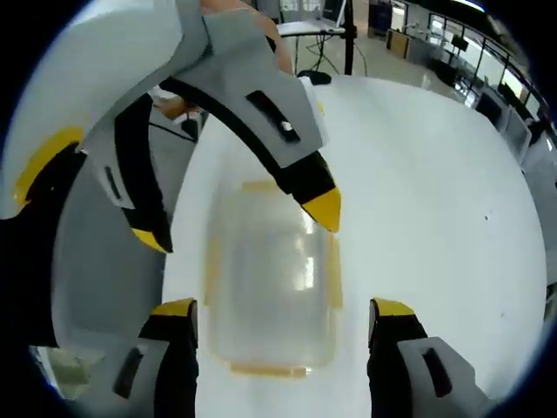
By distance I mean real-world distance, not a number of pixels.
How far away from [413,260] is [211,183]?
33.5 centimetres

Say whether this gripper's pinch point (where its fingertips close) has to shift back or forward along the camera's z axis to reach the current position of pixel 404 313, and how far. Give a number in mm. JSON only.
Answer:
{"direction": "back", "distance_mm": 57}

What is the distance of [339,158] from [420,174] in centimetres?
15.5

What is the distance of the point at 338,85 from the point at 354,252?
0.445m

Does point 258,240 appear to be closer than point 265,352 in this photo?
No

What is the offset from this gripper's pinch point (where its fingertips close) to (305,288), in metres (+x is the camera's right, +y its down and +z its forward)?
(0.017, 0.033, 0.079)

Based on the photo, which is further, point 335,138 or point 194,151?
point 194,151

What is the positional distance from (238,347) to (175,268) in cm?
14.6

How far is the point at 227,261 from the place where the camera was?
0.233 meters

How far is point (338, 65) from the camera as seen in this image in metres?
0.727

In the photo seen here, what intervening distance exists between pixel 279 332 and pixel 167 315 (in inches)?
6.13

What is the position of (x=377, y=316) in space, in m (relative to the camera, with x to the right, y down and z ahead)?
(0.050, 0.053, 0.076)

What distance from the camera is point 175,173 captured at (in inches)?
12.34

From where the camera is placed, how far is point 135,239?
22.8 cm

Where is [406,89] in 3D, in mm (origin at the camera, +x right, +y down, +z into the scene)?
(412, -413, 393)

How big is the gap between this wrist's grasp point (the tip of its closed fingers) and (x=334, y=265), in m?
0.102

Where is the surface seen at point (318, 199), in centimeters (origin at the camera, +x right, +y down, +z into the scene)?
(1.9, -0.8, 9.5)

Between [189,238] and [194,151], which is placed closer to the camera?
[189,238]

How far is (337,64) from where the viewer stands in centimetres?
72.6

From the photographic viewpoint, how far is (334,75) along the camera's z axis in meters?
0.435

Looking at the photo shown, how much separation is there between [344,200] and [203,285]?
228mm

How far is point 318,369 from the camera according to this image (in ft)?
0.524

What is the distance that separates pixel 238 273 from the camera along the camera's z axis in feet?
0.736

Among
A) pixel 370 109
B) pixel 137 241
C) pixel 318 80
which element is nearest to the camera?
pixel 137 241

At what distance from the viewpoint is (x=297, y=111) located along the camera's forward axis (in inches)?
2.41

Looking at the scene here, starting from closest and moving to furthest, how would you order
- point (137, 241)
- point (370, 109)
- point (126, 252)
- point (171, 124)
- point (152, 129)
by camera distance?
point (126, 252)
point (137, 241)
point (152, 129)
point (171, 124)
point (370, 109)

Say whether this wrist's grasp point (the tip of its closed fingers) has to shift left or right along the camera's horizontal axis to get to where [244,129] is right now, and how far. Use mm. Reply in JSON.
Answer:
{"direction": "left", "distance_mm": 26}
